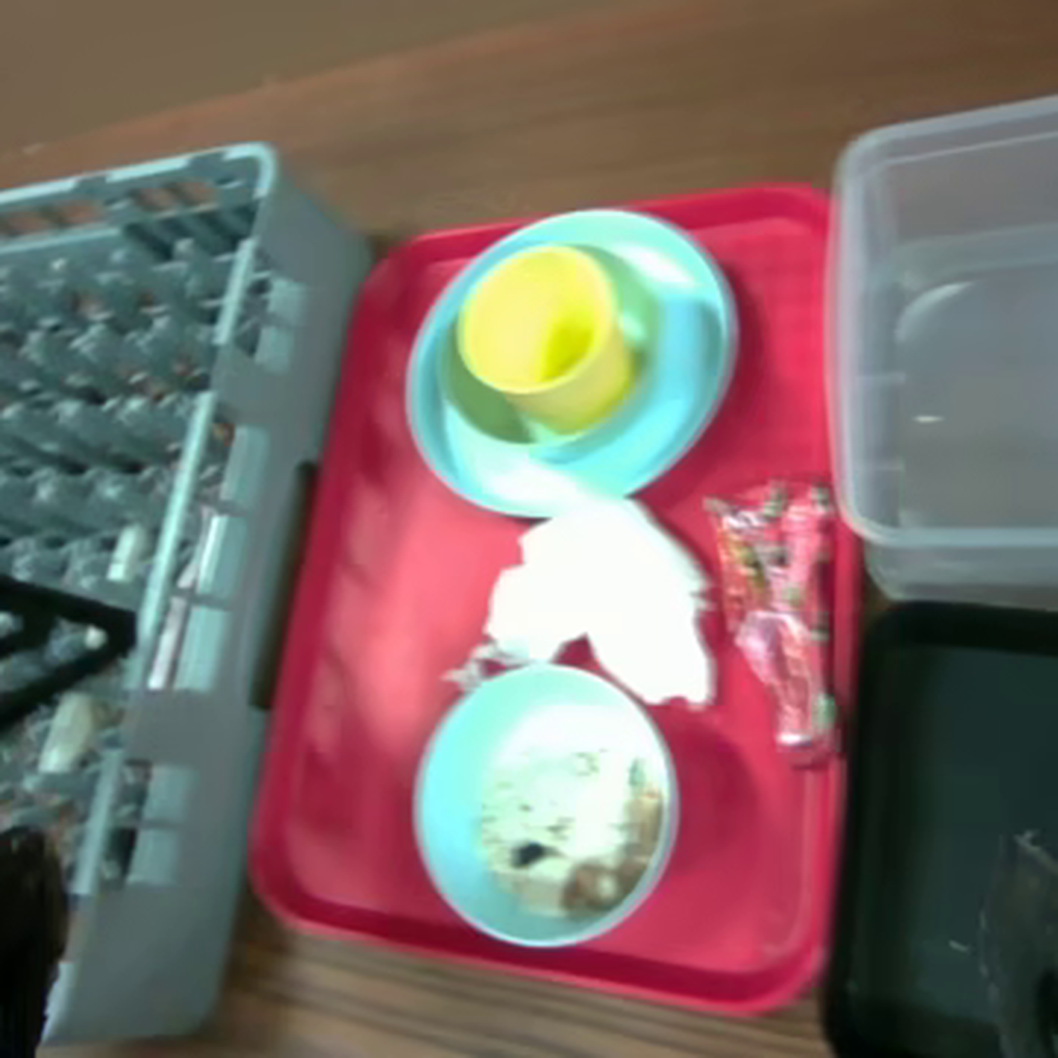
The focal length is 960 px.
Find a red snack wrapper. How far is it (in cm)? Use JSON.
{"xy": [774, 527], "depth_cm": 45.8}
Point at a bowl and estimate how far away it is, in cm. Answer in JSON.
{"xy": [551, 706], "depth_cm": 46.4}
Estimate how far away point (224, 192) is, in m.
0.586
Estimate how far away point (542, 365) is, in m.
0.449
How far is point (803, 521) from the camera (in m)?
0.451
